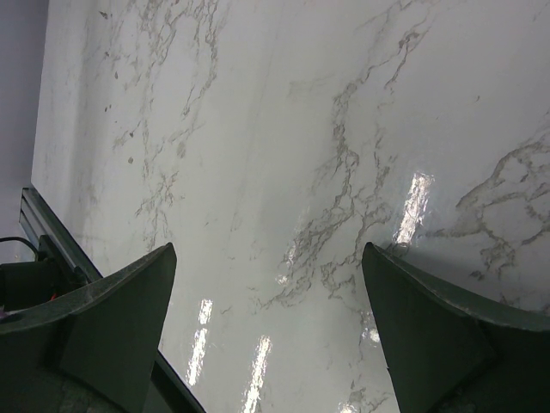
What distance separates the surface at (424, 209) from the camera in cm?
13.7
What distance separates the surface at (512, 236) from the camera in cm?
11.6
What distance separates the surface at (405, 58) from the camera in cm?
14.4
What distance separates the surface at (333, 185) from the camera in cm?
16.7
